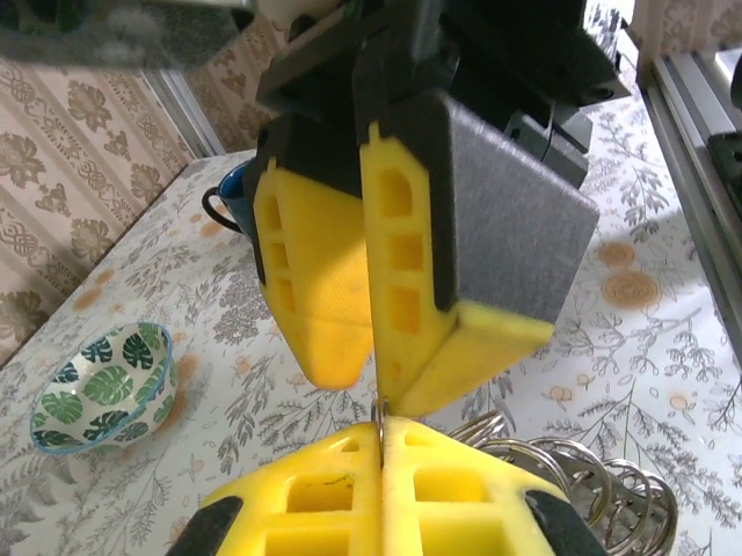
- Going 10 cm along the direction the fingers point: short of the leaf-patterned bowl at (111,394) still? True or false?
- true
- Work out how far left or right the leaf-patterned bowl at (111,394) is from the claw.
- Something like 243 mm left.
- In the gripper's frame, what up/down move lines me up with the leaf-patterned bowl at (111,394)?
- Shift 202 mm down.
